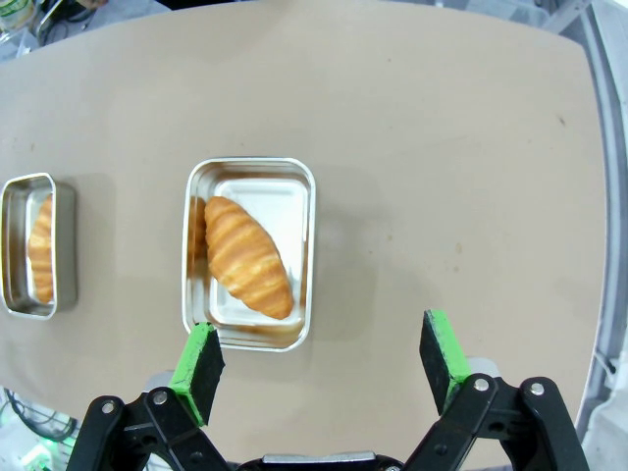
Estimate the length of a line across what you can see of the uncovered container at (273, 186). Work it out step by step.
Actual span: about 19.7 cm
Edges: (243, 348), (251, 157)
Span in the image = sqrt((251 - 243)^2 + (348 - 157)^2) = 191 px
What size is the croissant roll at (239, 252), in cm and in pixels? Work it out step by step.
Actual span: about 12.9 cm
Edges: (205, 218), (291, 305)
Span in the image = sqrt((291 - 205)^2 + (305 - 218)^2) = 122 px
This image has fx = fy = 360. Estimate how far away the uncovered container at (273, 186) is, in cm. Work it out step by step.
Depth = focal length * actual span / span in the image = 360 * 19.7 / 191 = 37.1 cm
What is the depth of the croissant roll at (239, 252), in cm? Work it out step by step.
Depth = focal length * actual span / span in the image = 360 * 12.9 / 122 = 38.1 cm
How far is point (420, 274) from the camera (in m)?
0.381
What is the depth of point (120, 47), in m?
0.396
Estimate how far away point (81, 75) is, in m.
0.399
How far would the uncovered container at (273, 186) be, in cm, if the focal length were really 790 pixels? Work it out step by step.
Depth = focal length * actual span / span in the image = 790 * 19.7 / 191 = 81.5 cm
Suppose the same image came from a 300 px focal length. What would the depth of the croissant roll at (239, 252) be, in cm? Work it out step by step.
Depth = focal length * actual span / span in the image = 300 * 12.9 / 122 = 31.7 cm
